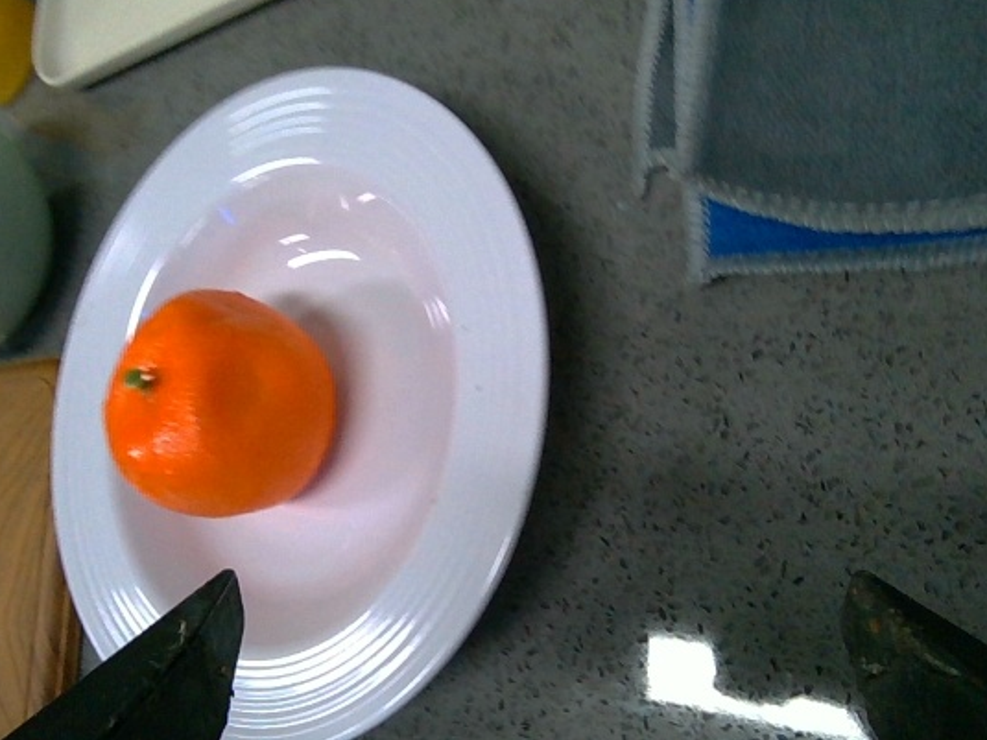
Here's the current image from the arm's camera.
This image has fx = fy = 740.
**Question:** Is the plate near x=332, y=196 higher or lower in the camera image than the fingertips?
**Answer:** higher

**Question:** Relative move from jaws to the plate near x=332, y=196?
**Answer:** left: 5.5 cm, up: 1.2 cm and forward: 18.1 cm

